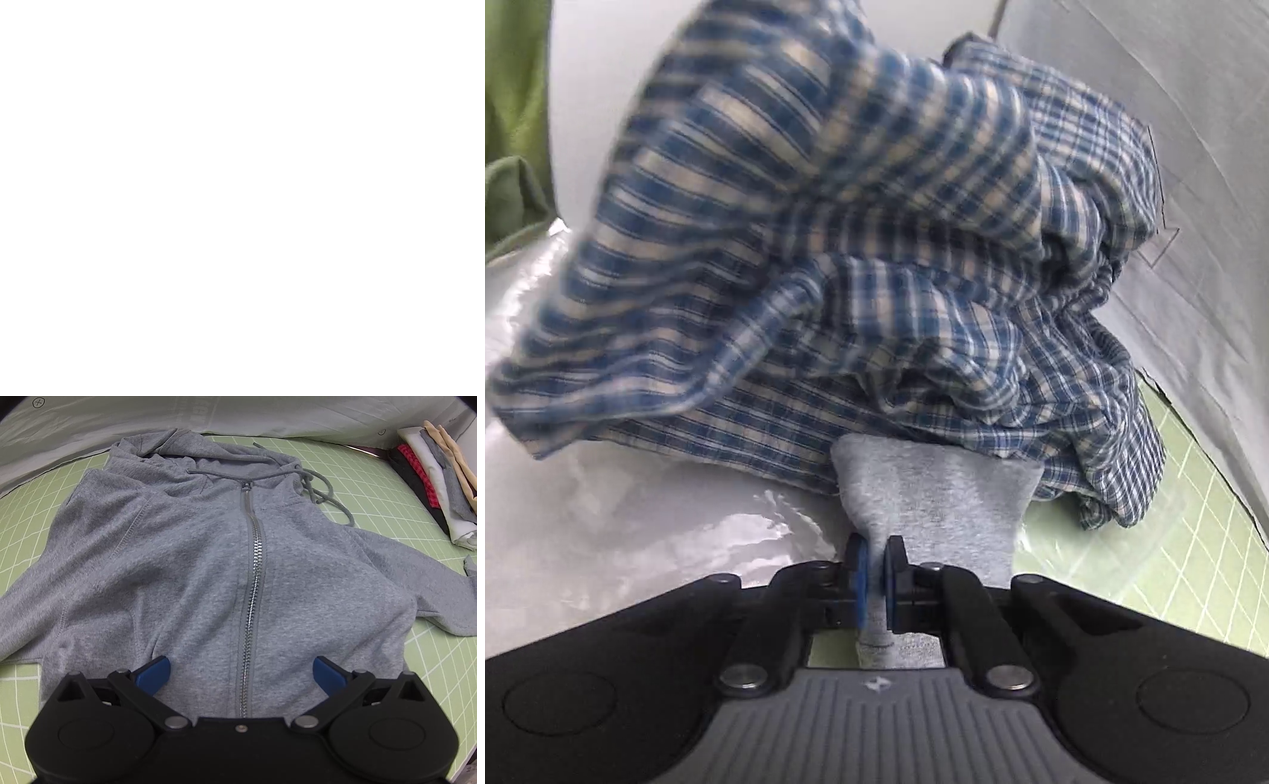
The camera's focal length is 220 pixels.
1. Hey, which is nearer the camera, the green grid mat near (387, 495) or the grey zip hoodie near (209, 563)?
The grey zip hoodie
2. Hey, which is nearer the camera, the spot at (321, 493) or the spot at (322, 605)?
The spot at (322, 605)
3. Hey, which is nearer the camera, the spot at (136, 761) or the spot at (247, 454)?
The spot at (136, 761)
